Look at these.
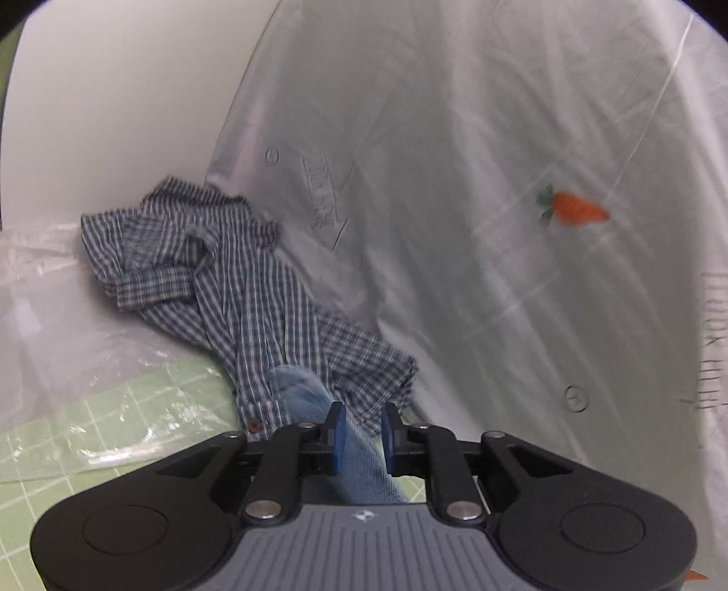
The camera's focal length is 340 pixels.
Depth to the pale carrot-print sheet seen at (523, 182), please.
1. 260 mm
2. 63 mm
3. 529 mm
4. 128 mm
1
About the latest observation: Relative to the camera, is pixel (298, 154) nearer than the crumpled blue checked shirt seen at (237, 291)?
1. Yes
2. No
2
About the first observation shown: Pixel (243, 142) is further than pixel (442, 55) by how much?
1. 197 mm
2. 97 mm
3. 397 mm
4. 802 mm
1
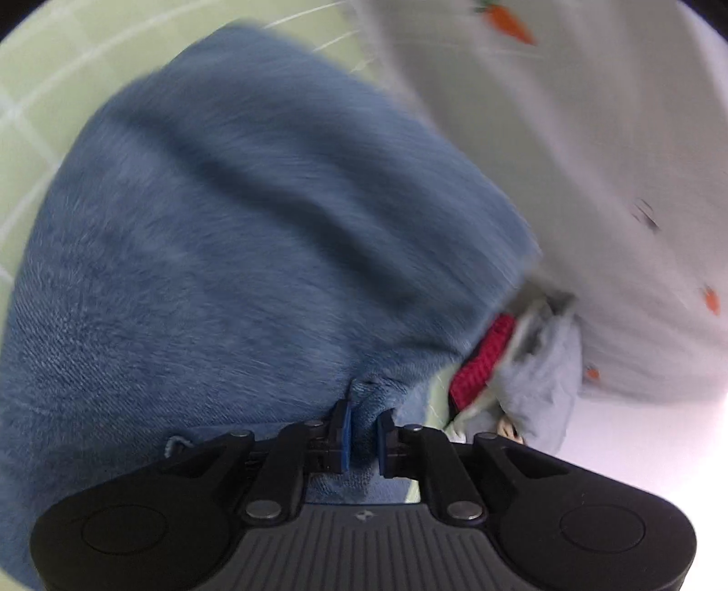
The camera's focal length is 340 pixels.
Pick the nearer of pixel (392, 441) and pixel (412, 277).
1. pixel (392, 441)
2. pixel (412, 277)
1
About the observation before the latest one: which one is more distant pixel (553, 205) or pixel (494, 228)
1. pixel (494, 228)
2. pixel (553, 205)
1
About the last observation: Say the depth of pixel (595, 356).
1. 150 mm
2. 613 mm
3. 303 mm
2
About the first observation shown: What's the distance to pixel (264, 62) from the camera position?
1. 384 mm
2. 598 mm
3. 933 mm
1
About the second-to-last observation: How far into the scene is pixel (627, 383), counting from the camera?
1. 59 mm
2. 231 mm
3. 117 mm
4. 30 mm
2
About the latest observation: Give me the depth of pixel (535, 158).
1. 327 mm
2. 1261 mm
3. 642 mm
1
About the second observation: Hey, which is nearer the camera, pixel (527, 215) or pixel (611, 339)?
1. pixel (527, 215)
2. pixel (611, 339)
1
